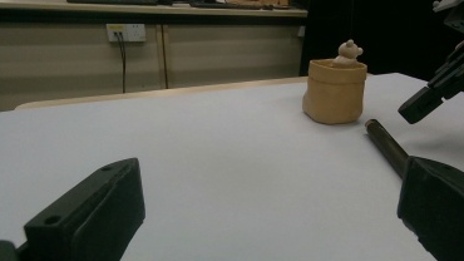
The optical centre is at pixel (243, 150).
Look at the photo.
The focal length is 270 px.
If the camera's axes are x right, y down, z forward, what are the coordinates of the cup relative to the camera, in mm?
119, -78, 353
Could you estimate the x, y, z coordinates of the comb handle relative to the camera? I'd like them in mm, and the axes are x right, y down, z forward.
159, -10, 306
